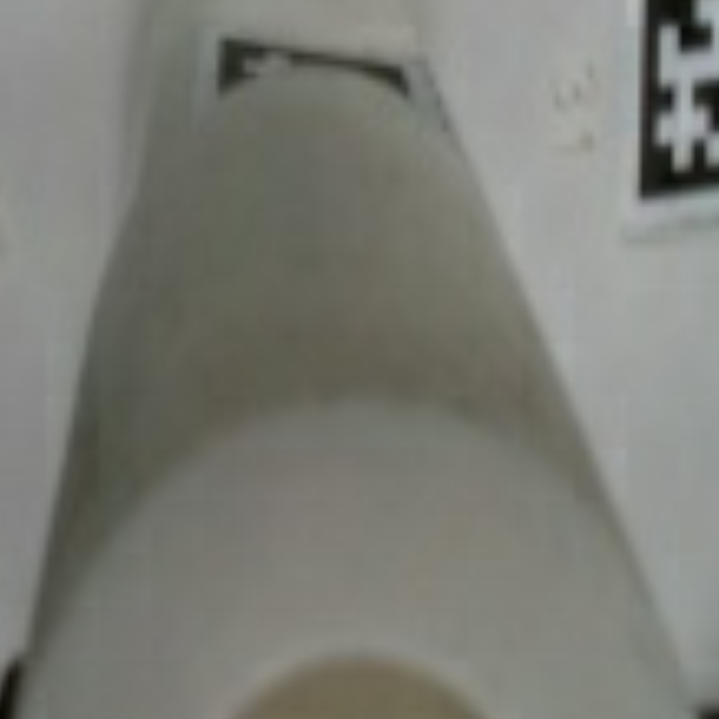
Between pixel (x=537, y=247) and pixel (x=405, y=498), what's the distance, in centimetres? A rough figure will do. Somewhere around 11 cm.
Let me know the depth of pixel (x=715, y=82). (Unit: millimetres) 155 mm or so.
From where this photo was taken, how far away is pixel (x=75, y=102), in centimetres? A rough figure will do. Close to 14 cm.
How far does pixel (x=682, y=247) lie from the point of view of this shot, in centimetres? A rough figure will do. I'd estimate 16 cm.
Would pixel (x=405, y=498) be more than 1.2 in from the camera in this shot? Yes.
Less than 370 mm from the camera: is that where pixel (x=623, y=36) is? Yes.
